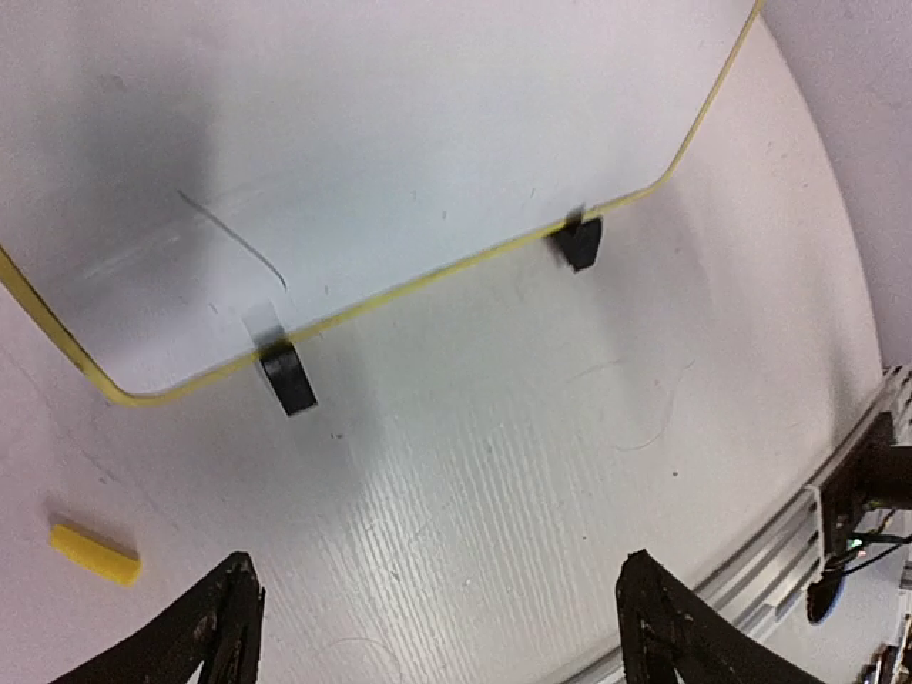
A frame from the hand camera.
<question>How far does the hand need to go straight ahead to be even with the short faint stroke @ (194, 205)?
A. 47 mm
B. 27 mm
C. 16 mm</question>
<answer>A</answer>
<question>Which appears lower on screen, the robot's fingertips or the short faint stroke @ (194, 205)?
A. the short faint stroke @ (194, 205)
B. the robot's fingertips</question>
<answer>B</answer>
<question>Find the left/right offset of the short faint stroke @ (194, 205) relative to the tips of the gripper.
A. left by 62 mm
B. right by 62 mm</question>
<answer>A</answer>
